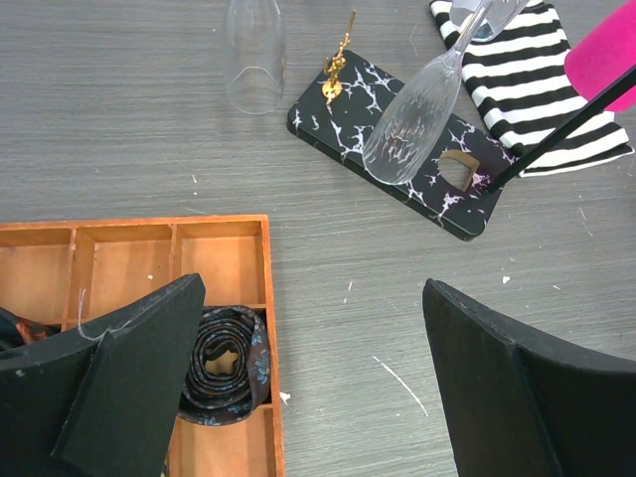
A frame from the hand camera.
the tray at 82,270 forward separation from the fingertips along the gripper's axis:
12.0 centimetres
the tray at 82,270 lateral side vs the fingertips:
left
